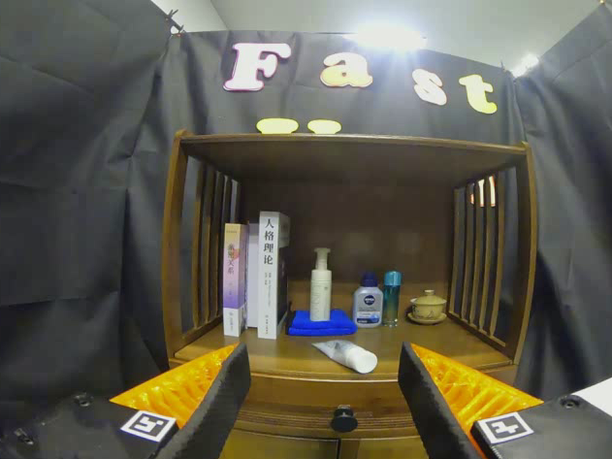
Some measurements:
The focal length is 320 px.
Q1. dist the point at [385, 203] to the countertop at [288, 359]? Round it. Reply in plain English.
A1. I'd say 48 cm.

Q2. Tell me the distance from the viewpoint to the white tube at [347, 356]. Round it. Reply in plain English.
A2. Around 43 cm.

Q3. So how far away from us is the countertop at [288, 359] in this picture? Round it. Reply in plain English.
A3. Somewhere near 47 cm.

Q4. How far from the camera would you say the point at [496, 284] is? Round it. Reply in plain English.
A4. Looks like 48 cm.

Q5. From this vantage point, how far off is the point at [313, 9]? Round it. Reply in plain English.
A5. 174 cm or so.

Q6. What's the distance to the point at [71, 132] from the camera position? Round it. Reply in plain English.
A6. Somewhere near 76 cm.

